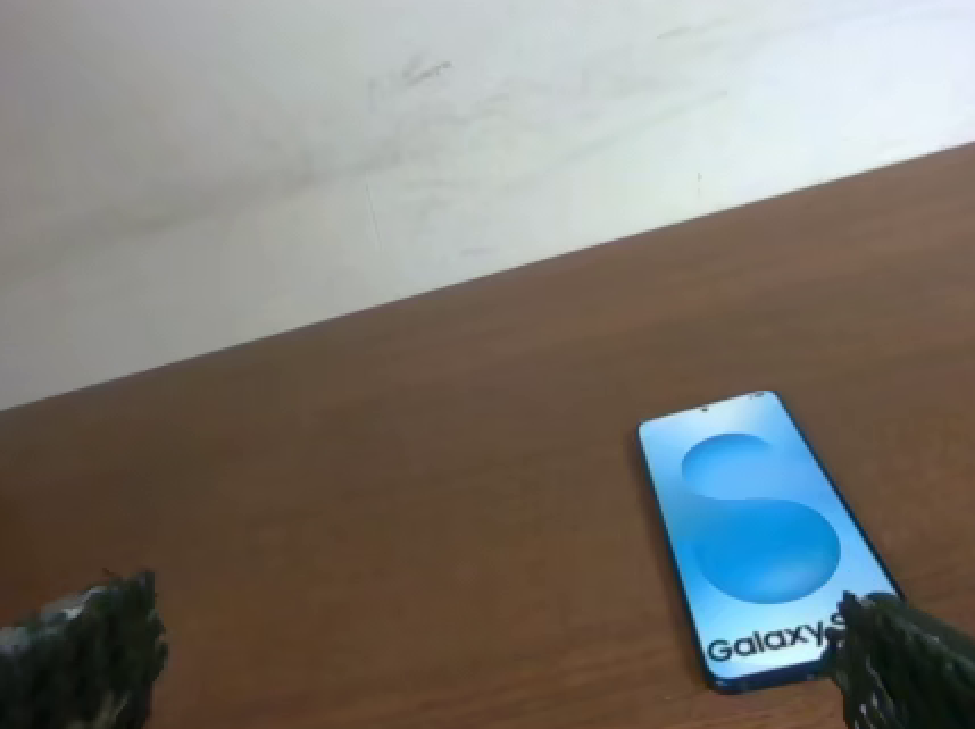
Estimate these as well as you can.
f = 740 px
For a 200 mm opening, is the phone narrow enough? Yes
